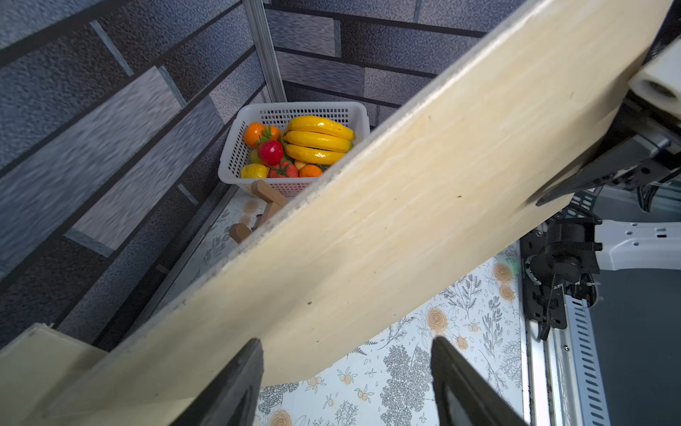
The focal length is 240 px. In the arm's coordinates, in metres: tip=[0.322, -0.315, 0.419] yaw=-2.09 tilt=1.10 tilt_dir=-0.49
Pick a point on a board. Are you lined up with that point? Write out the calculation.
Board: pixel (424, 201)
Going straight down, the gripper lands at: (359, 385)
Offset right in the picture ≈ 0.047 m
Offset up in the picture ≈ 0.073 m
Picture right, in the arm's axes = (cos(yaw), sin(yaw)) = (cos(-2.09), sin(-2.09)) = (-0.496, -0.868)
Picture up, in the arm's axes = (-sin(yaw), cos(yaw)) = (0.868, -0.496)
Move = offset right · picture right + offset up · picture up = 0.047 · (-0.496, -0.868) + 0.073 · (0.868, -0.496) = (0.040, -0.077) m
Target = tip + move = (0.322, -0.315) + (0.040, -0.077) = (0.362, -0.392) m
Distance to move = √(0.040² + (-0.077)²) = 0.087 m
Lined up (within 0.02 m)? 0.087 ≥ 0.02, so no
